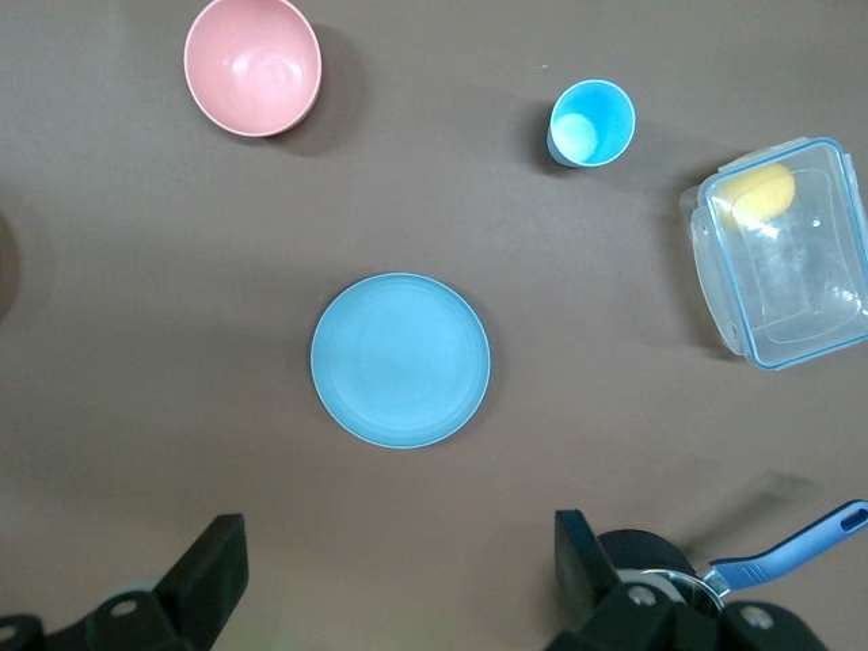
The Euclidean distance from the gripper fingertips to the light blue plate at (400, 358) is 44.4 centimeters.
